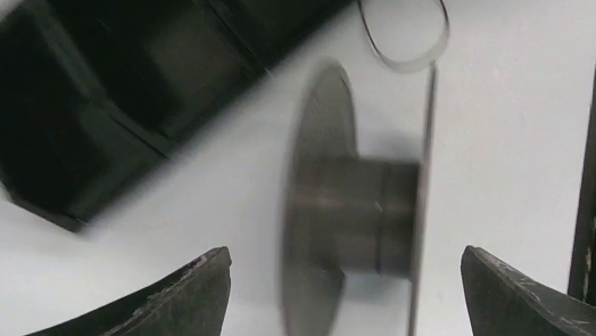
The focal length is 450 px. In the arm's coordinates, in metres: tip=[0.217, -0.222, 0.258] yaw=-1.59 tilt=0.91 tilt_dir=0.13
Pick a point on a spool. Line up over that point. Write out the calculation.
Spool: at (353, 206)
Where the gripper would land: (386, 235)
Offset right in the image ≈ -0.019 m
Offset up in the image ≈ 0.019 m
Image right, in the arm's axes = (cos(yaw), sin(yaw)) = (cos(-1.59), sin(-1.59)) = (-0.019, -1.000)
Image up, in the arm's axes = (-sin(yaw), cos(yaw)) = (1.000, -0.019)
Move = offset right * image right + offset up * image up = -0.019 * (-0.019, -1.000) + 0.019 * (1.000, -0.019) = (0.019, 0.019) m
Target = tip + move = (0.217, -0.222) + (0.019, 0.019) = (0.236, -0.203) m
Length of the move = sqrt(0.019^2 + 0.019^2) = 0.027 m
Lined up before moving (within 0.02 m)? 0.027 >= 0.02, so no
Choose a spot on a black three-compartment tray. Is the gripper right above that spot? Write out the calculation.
Black three-compartment tray: at (148, 29)
Where the gripper would land: (386, 235)
Offset right in the image ≈ -0.248 m
Offset up in the image ≈ 0.197 m
Image right, in the arm's axes = (cos(yaw), sin(yaw)) = (cos(-1.59), sin(-1.59)) = (-0.019, -1.000)
Image up, in the arm's axes = (-sin(yaw), cos(yaw)) = (1.000, -0.019)
Move = offset right * image right + offset up * image up = -0.248 * (-0.019, -1.000) + 0.197 * (1.000, -0.019) = (0.202, 0.244) m
Target = tip + move = (0.217, -0.222) + (0.202, 0.244) = (0.419, 0.022) m
Length of the move = sqrt(0.202^2 + 0.244^2) = 0.317 m
Lined up (within 0.02 m)? 0.317 >= 0.02, so no
